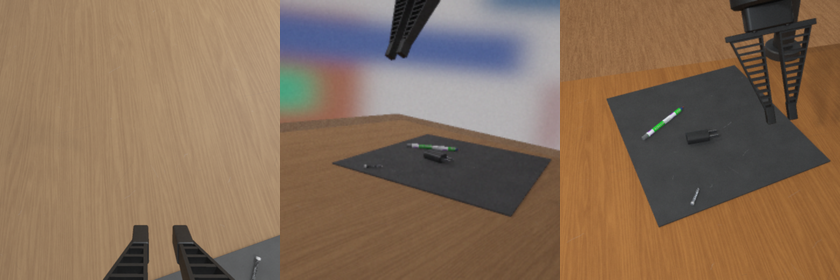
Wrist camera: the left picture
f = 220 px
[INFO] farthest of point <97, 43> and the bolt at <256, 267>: Point <97, 43>
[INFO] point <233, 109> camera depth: 14.2 inches
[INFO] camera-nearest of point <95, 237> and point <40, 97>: Point <95, 237>
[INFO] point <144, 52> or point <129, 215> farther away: Point <144, 52>
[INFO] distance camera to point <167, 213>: 12.5 inches
